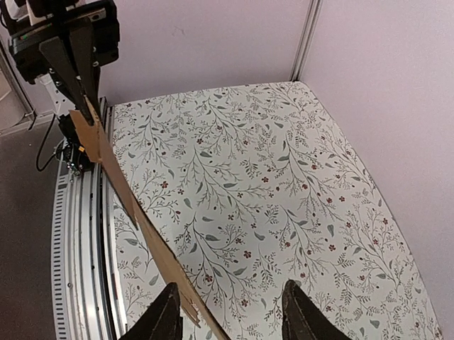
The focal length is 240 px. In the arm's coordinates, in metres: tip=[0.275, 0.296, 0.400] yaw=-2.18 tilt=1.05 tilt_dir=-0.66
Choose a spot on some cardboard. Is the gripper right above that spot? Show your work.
Cardboard: pixel (103, 154)
Where the gripper would land: (215, 313)
Offset right in the image ≈ -0.092 m
Offset up in the image ≈ 0.097 m
Image right, in the arm's axes = (cos(yaw), sin(yaw)) = (cos(-2.18), sin(-2.18)) = (-0.572, -0.820)
Image up, in the arm's axes = (-sin(yaw), cos(yaw)) = (0.820, -0.572)
Move = offset right * image right + offset up * image up = -0.092 * (-0.572, -0.820) + 0.097 * (0.820, -0.572) = (0.132, 0.020) m
Target = tip + move = (0.275, 0.296) + (0.132, 0.020) = (0.407, 0.316) m
Length of the move = sqrt(0.132^2 + 0.020^2) = 0.134 m
Lined up (within 0.02 m)? 0.134 >= 0.02, so no
